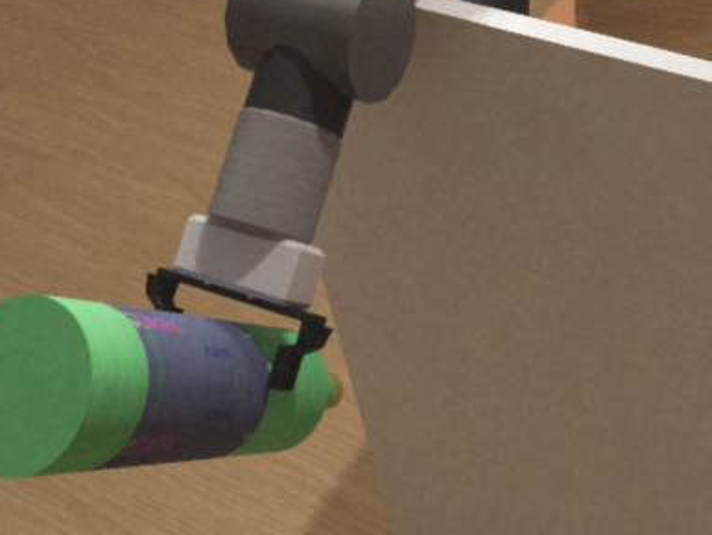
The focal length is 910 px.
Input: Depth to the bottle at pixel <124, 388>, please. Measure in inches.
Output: About 18.6 inches.
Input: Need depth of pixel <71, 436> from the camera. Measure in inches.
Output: About 17.8 inches.
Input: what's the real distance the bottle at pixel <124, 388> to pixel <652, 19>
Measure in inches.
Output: About 25.8 inches.
